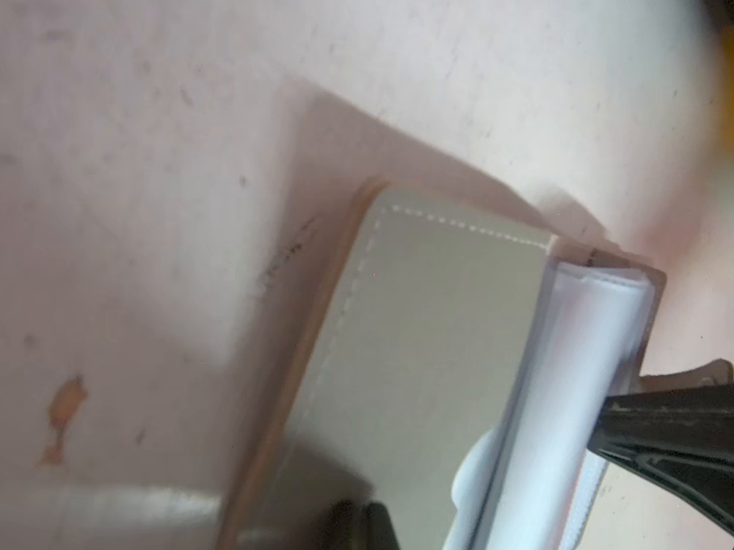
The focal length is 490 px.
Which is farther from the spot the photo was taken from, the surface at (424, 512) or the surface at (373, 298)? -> the surface at (424, 512)
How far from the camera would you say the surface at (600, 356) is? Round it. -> about 13 centimeters
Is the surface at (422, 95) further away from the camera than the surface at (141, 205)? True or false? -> true
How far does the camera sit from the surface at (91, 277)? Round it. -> about 6 centimeters
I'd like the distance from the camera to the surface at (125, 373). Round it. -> about 6 centimeters
